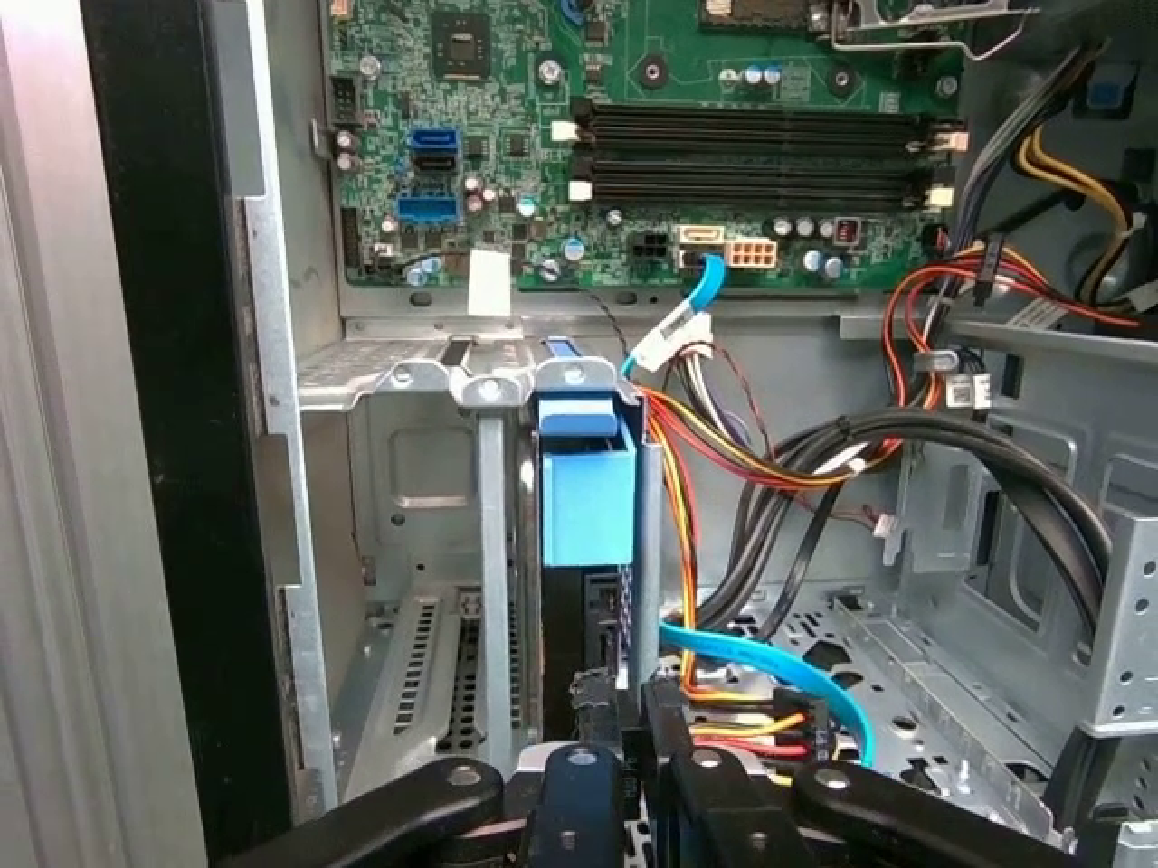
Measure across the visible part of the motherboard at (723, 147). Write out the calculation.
Actual size ≈ 23.7 cm
Endpoints: (333, 147), (963, 147)
Size in the image = 963 - 333 = 630 px
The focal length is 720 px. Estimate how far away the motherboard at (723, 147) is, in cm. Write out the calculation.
Distance from the camera = focal length * actual size / size in the image = 720 * 23.7 / 630 = 27.1 cm
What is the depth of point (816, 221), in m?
0.287
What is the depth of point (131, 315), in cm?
12.6
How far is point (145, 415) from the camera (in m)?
0.131
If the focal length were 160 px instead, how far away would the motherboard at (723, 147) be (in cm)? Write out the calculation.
Distance from the camera = focal length * actual size / size in the image = 160 * 23.7 / 630 = 6.0 cm
